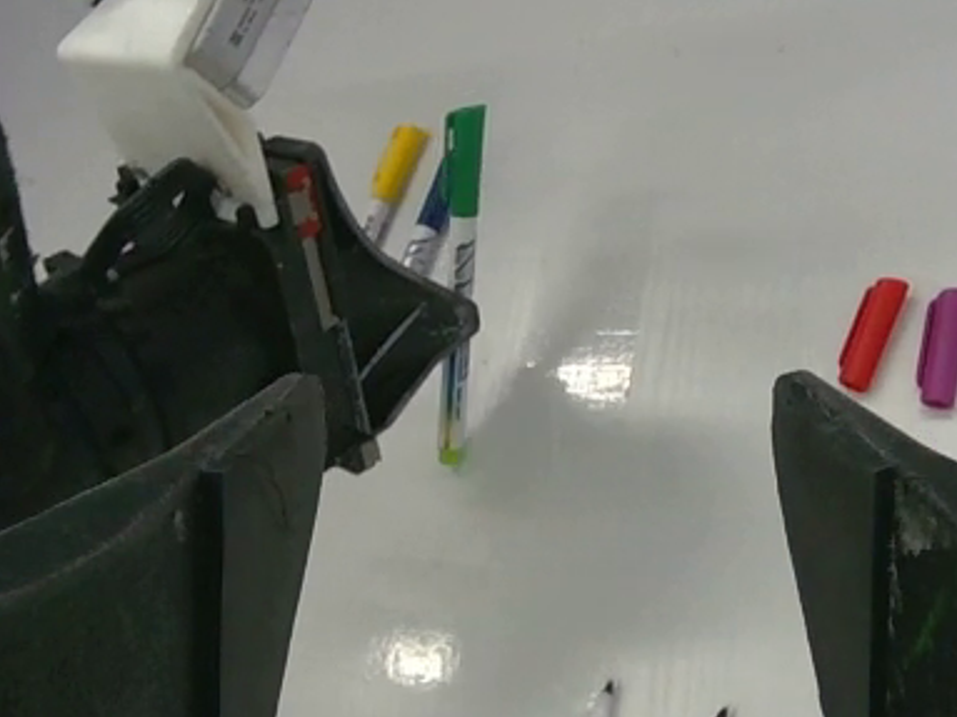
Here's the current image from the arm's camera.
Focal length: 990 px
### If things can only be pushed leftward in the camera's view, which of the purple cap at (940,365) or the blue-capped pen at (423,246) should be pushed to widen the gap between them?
the blue-capped pen

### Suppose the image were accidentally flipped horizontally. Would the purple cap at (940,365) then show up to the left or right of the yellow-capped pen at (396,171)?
left

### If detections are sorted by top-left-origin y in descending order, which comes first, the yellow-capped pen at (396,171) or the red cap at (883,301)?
the red cap

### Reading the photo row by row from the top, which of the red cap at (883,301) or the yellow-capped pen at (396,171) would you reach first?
the yellow-capped pen

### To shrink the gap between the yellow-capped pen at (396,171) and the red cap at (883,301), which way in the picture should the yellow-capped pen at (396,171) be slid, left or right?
right

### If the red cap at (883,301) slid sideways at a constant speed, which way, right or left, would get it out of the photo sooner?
right

